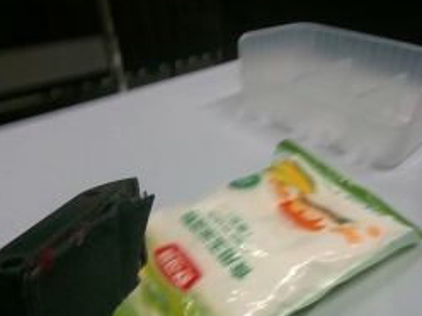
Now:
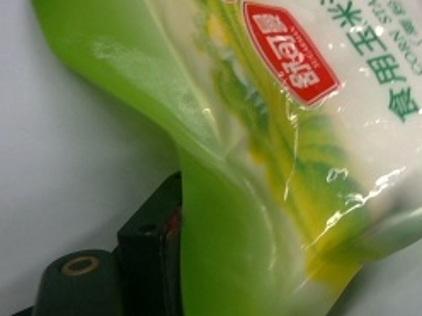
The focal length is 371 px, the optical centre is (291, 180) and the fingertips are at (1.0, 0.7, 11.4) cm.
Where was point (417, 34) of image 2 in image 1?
[249, 229]
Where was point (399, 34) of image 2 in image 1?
[234, 235]
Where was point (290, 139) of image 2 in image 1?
[180, 312]
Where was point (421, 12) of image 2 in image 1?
[254, 214]
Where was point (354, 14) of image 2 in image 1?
[210, 233]
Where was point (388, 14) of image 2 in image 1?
[229, 226]
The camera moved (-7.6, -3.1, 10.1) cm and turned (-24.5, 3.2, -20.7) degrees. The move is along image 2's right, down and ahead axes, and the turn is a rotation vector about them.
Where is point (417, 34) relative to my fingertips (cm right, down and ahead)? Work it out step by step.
Match in image 1: (249, 229)
Lens distortion: small
Corrected for the turn = (249, 229) rotated by (24.5, -3.2, 20.7) degrees = (240, 47)
Parallax in x = 240 - 417 = -177 px
Pixels from centre = 240 - 291 = -51 px
Depth = (focal length * move right - pixels from centre * move ahead) / parallax = (371 * (-7.6) - (-51) * 10.1) / (-177) = (-2819.6 - (-515.1)) / (-177) = -2304.5 / (-177) = 13.0 cm
Right of the camera = (x - centre x) * depth / focal length = (417 - 291) * 13.0 / 371 = 4.4 cm
Down from the camera = (y - centre y) * depth / focal length = (34 - 180) * 13.0 / 371 = -5.1 cm
Offset = (right, down, depth) - fingertips = (4.4, -5.1, 13.0) - (1.0, 0.7, 11.4) = (3.4, -5.8, 1.6) cm
Is that point where the fingertips would close? no
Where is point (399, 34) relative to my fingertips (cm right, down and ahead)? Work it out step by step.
Match in image 1: (234, 235)
Lens distortion: small
Corrected for the turn = (234, 235) rotated by (24.5, -3.2, 20.7) degrees = (223, 47)
Parallax in x = 223 - 399 = -176 px
Pixels from centre = 223 - 291 = -68 px
Depth = (focal length * move right - pixels from centre * move ahead) / parallax = (371 * (-7.6) - (-68) * 10.1) / (-176) = (-2819.6 - (-686.8)) / (-176) = -2132.8 / (-176) = 12.1 cm
Right of the camera = (x - centre x) * depth / focal length = (399 - 291) * 12.1 / 371 = 3.5 cm
Down from the camera = (y - centre y) * depth / focal length = (34 - 180) * 12.1 / 371 = -4.8 cm
Offset = (right, down, depth) - fingertips = (3.5, -4.8, 12.1) - (1.0, 0.7, 11.4) = (2.5, -5.5, 0.7) cm
Is that point where the fingertips would close? no
